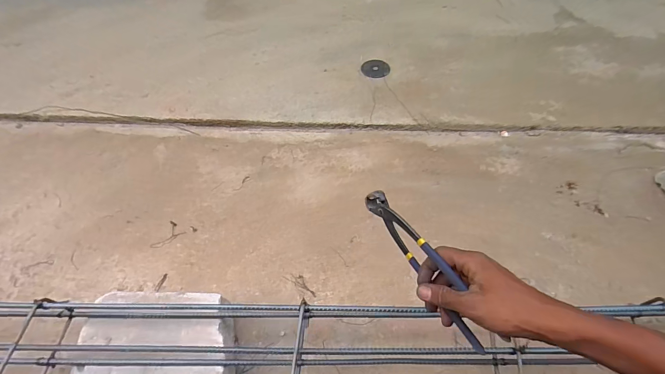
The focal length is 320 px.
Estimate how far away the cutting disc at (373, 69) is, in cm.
102.2
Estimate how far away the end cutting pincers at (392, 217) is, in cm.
38.3
